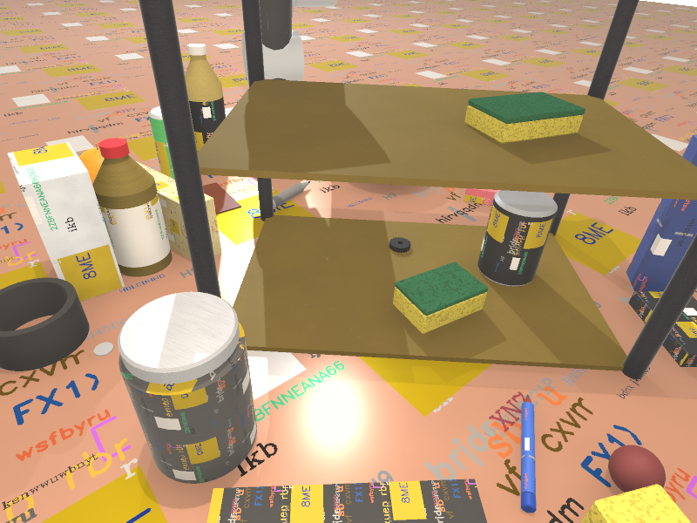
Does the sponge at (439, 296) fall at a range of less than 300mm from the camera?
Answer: No
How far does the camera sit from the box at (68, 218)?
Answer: 491mm
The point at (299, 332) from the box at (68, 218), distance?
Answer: 277mm
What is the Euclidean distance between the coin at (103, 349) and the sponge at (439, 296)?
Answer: 368mm
